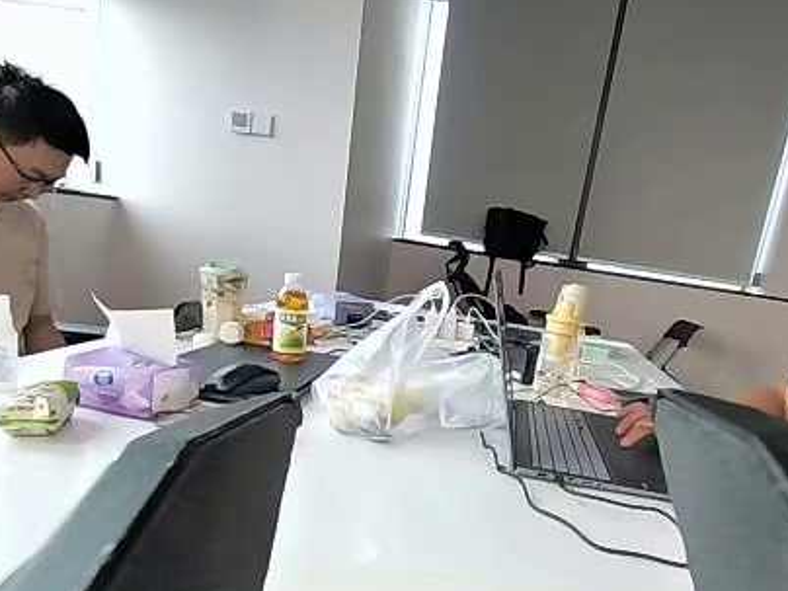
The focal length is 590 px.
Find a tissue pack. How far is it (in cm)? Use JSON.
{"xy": [123, 383], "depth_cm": 70.8}
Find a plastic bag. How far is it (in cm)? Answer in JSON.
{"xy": [396, 385], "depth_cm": 77.9}
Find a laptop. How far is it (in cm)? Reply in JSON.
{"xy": [560, 443], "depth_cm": 85.9}
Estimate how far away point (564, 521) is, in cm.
62.6
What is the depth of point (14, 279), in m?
1.293
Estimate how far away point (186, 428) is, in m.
0.077
